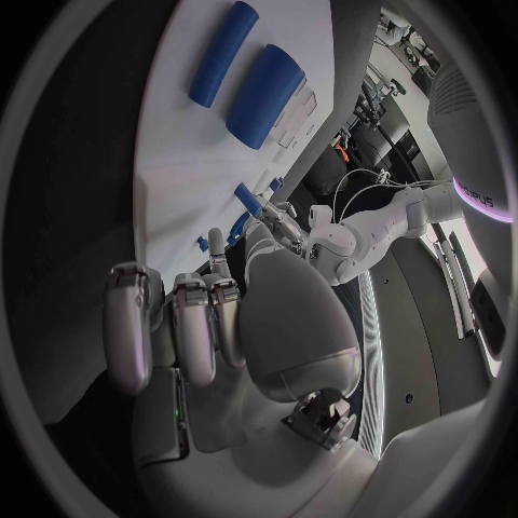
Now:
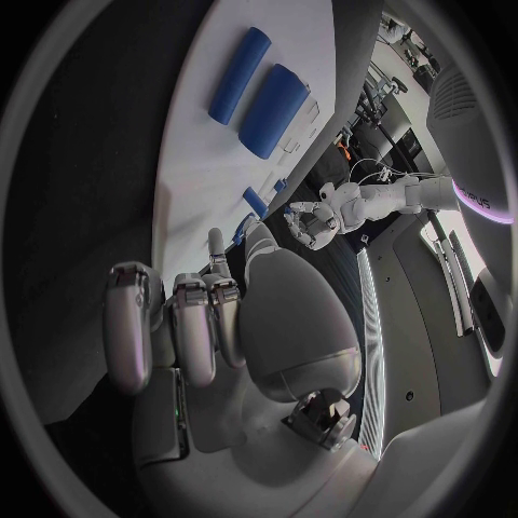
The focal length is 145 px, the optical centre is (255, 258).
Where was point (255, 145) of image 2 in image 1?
[244, 132]
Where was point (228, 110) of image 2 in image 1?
[210, 91]
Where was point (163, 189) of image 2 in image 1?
[140, 183]
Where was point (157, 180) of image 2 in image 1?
[134, 173]
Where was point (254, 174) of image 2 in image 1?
[246, 170]
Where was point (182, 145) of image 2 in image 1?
[161, 133]
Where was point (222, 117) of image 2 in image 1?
[204, 98]
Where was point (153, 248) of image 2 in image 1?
[136, 249]
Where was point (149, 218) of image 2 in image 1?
[129, 216]
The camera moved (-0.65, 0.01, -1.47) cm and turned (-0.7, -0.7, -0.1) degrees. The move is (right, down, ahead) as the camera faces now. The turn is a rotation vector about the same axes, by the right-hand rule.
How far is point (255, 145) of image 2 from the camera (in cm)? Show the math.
Same point in image 1: (244, 132)
Lens distortion: too large to triangulate
Depth ≈ 10.1 cm
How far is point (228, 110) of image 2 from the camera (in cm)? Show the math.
Same point in image 1: (210, 91)
Lens distortion: too large to triangulate
Depth ≈ 6.8 cm
